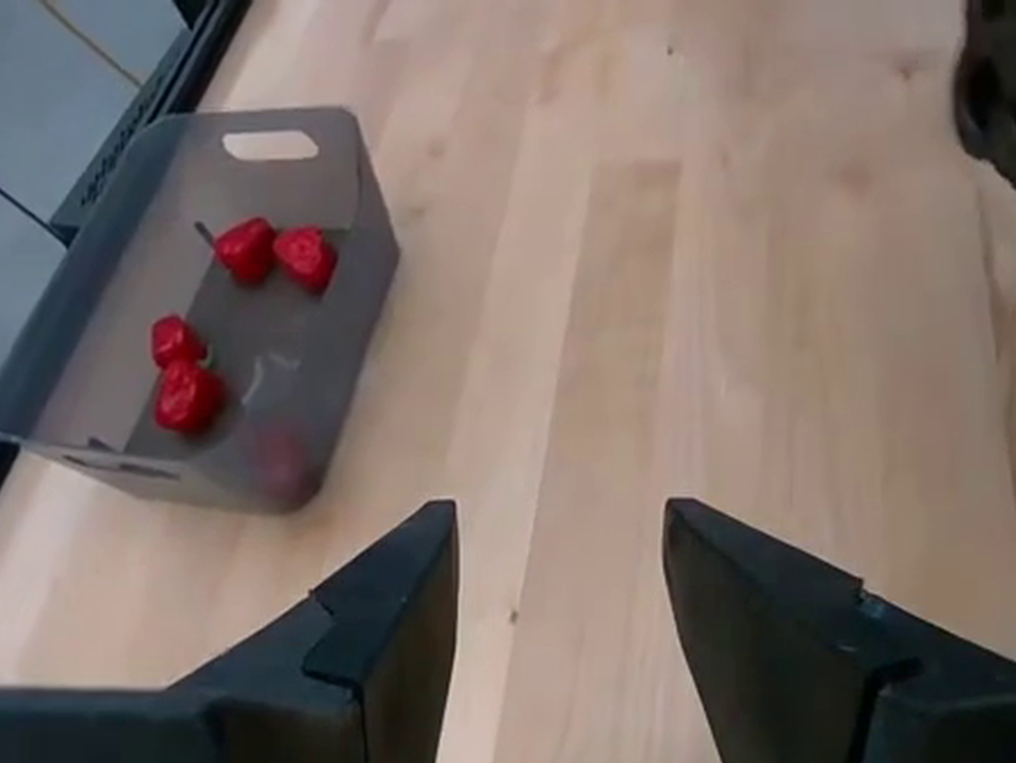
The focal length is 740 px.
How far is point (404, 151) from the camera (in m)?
0.46
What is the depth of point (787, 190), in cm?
37.6
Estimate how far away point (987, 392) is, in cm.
30.3
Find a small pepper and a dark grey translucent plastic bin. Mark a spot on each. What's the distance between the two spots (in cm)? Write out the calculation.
Small pepper: at (194, 390), depth ≈ 37.3 cm
Dark grey translucent plastic bin: at (67, 406), depth ≈ 35.9 cm
Offset in the image plane ≈ 5.8 cm
Depth offset = 37.3 - 35.9 = 1.4 cm
Distance = √(offset in the image plane² + depth offset²) = √(5.8² + 1.4²) = 6.0 cm
